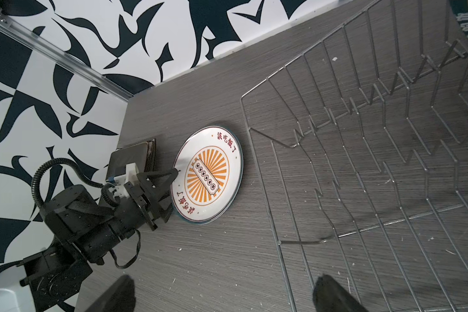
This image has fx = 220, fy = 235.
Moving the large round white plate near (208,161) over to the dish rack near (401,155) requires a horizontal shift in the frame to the right.
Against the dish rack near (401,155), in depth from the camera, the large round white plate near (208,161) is farther.
